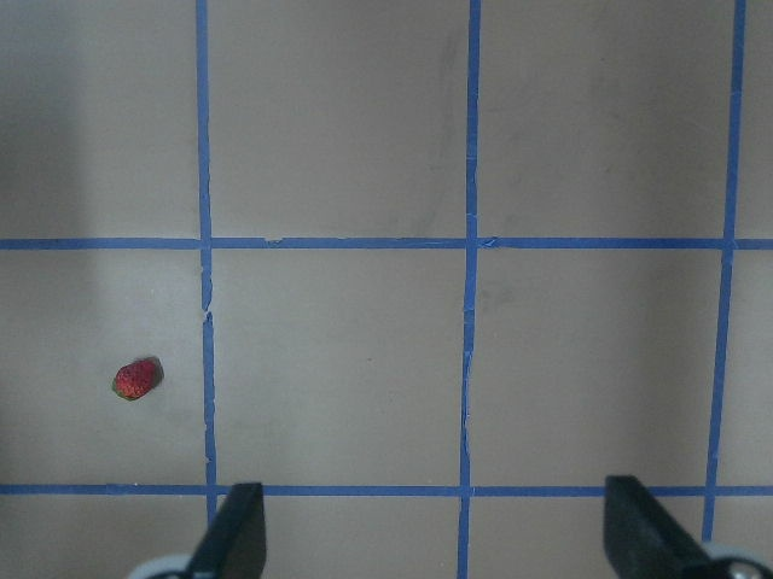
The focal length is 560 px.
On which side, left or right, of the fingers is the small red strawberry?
Measured against the claw, the small red strawberry lies left.

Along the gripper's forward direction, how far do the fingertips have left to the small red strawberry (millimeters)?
Counting only the direction the gripper points, the small red strawberry is ahead of the jaw tips by 339 mm.

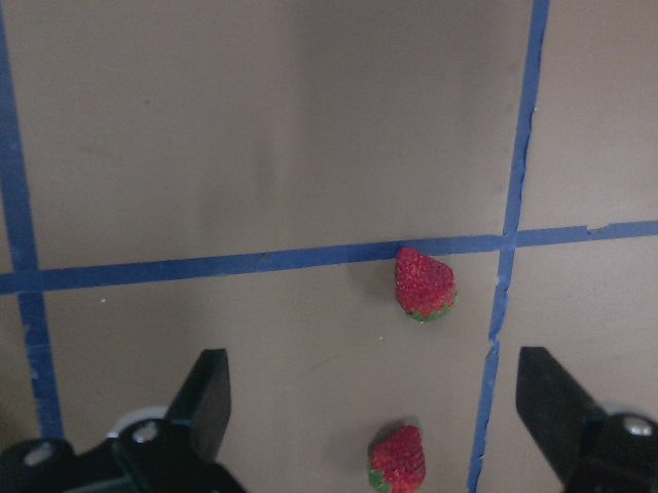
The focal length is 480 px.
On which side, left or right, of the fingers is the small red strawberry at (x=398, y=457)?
Measured against the claw, the small red strawberry at (x=398, y=457) lies right.

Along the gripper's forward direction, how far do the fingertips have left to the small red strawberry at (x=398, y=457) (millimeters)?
Counting only the direction the gripper points, the small red strawberry at (x=398, y=457) is ahead of the jaw tips by 90 mm.

